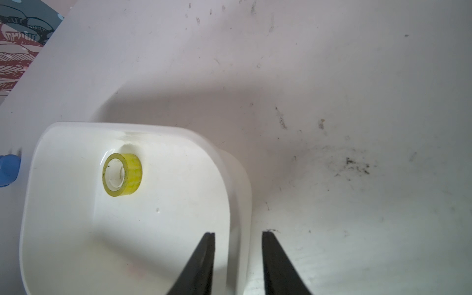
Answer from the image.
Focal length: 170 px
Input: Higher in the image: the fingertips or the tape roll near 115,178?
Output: The tape roll near 115,178
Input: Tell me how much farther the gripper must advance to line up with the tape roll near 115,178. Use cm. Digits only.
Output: 10.4
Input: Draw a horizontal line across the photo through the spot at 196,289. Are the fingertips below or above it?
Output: Above
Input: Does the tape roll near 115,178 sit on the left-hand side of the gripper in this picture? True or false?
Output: True
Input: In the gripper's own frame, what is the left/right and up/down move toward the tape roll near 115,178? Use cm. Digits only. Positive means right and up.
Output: -15.3, -4.0
